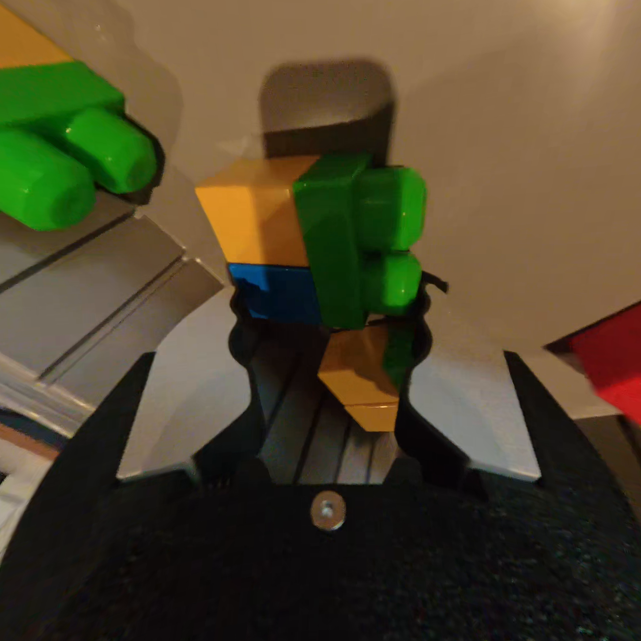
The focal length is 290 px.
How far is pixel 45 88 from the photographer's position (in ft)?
0.333

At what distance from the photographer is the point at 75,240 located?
0.137 m

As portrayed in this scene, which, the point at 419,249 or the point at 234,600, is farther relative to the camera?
the point at 419,249

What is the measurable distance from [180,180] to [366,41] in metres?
0.099

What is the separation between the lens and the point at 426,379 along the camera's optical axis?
0.077 meters

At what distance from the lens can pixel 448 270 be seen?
13.2 cm

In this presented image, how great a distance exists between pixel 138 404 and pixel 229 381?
0.021 meters

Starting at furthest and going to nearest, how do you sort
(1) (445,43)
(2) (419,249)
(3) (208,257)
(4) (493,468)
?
(3) (208,257)
(2) (419,249)
(1) (445,43)
(4) (493,468)

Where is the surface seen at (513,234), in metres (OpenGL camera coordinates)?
(0.078, 0.035, -0.113)

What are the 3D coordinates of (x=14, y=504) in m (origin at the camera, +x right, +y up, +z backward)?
(-4.404, -2.636, -4.543)

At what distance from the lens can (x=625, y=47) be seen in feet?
0.240

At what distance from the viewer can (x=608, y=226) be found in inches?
4.00

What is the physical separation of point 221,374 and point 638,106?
0.141 m

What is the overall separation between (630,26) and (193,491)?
0.155m

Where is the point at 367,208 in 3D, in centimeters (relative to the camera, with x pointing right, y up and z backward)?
(1.5, 3.6, -9.3)

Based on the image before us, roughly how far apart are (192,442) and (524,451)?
7.0 cm

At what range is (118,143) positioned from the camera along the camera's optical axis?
0.365ft

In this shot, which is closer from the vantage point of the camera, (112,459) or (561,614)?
(561,614)

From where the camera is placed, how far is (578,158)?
0.092 meters

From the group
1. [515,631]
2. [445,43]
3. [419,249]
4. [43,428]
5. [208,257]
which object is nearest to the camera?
[515,631]

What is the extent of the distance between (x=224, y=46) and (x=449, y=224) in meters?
0.104

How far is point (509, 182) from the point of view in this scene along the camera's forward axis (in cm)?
10.2

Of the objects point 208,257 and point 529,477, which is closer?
point 529,477
